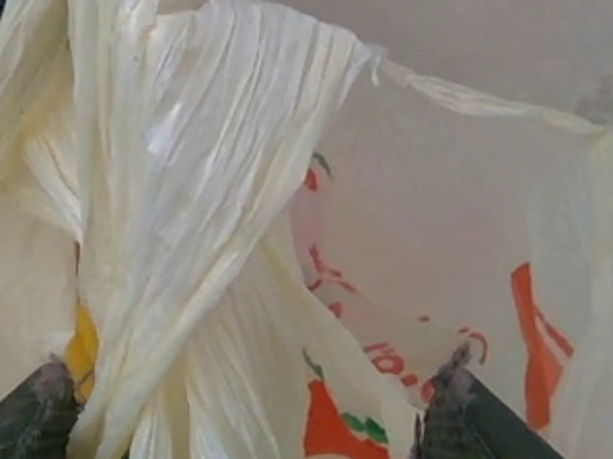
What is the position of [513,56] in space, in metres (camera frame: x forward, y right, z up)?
(0.464, 0.118, 0.099)

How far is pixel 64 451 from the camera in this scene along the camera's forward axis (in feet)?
0.32

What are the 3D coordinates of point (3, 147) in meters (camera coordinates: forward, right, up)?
(0.128, -0.050, 0.013)

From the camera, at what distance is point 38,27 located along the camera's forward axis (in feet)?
0.37

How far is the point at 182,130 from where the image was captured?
0.336 ft

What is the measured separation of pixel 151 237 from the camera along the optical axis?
0.10m

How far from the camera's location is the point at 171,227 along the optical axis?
0.10 meters

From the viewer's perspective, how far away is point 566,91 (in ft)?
1.53

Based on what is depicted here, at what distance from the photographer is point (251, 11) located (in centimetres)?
10.5

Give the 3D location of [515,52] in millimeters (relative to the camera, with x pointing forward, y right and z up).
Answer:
(466, 120, 102)

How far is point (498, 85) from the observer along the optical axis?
45.2 centimetres

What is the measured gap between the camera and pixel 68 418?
0.10 m
